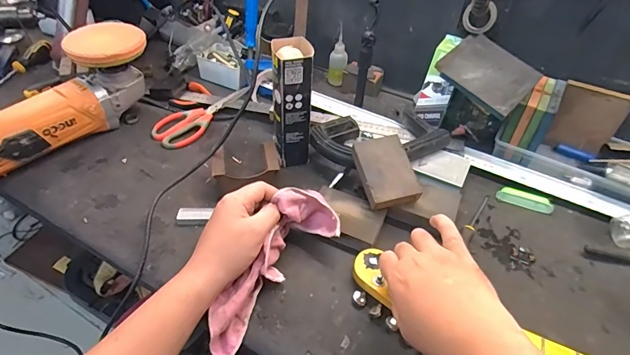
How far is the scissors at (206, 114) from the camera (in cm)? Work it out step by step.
Edges: (153, 126), (246, 92)
Real size across the line of sight ≈ 18.2 cm
Size in the image = √((246 - 153)² + (126 - 92)²) = 99 px
Focal length ≈ 390 px
Distance from the camera = focal length · real size / size in the image = 390 · 18.2 / 99 = 71.7 cm
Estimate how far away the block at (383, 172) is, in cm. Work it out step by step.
Edges: (376, 138), (399, 204)
Real size across the line of sight ≈ 10.0 cm
Size in the image = √((399 - 376)² + (204 - 138)²) = 70 px
Distance from the camera = focal length · real size / size in the image = 390 · 10.0 / 70 = 55.7 cm
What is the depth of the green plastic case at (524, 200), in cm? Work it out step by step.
Edges: (497, 191), (554, 208)
Real size across the line of sight ≈ 9.3 cm
Size in the image = √((554 - 497)² + (208 - 191)²) = 59 px
Distance from the camera = focal length · real size / size in the image = 390 · 9.3 / 59 = 61.5 cm
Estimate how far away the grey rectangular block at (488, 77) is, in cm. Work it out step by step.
Edges: (452, 49), (522, 99)
Real size across the line of sight ≈ 13.4 cm
Size in the image = √((522 - 452)² + (99 - 49)²) = 86 px
Distance from the camera = focal length · real size / size in the image = 390 · 13.4 / 86 = 60.8 cm
